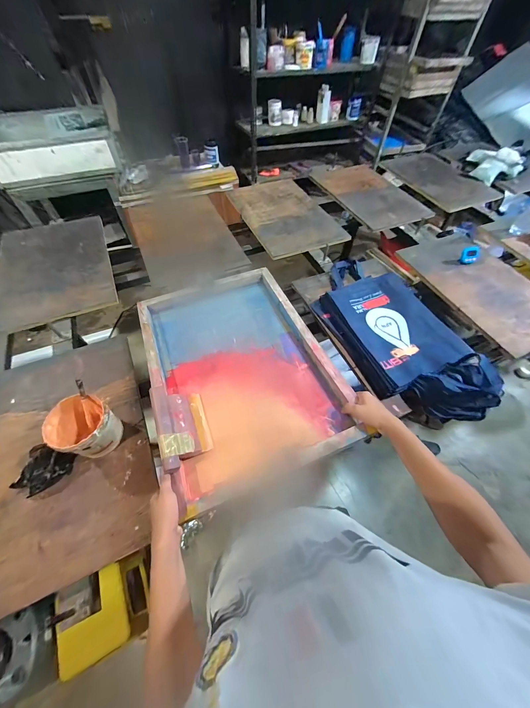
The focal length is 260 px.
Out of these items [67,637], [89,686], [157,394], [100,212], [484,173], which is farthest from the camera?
[100,212]

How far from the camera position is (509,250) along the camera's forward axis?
1.295 m

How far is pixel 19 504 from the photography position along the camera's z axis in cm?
60.3

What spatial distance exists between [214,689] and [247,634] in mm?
43

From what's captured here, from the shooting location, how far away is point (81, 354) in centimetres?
82.1

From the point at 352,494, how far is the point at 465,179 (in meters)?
1.925

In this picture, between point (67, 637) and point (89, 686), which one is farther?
point (89, 686)

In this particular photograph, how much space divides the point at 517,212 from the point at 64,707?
286.9 centimetres

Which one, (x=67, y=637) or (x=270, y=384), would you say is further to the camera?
(x=67, y=637)

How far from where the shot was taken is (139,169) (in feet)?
6.664

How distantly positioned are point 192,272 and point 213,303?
342 millimetres

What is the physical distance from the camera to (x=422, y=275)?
1.443 metres

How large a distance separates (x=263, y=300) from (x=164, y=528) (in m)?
0.670

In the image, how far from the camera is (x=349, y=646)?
0.701 ft

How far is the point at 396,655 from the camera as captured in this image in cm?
20.4

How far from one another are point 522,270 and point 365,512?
4.854 ft

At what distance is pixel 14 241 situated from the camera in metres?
1.170

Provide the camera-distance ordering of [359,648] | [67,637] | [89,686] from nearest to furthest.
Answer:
[359,648] < [67,637] < [89,686]

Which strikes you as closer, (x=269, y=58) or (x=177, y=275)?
(x=177, y=275)

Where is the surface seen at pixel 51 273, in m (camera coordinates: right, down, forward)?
(-0.861, -0.323, 1.057)

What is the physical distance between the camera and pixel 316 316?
3.054ft

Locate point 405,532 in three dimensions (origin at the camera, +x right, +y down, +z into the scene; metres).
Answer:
(0.725, 0.922, 1.352)

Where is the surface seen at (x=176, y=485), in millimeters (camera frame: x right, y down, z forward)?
(-176, 260, 519)
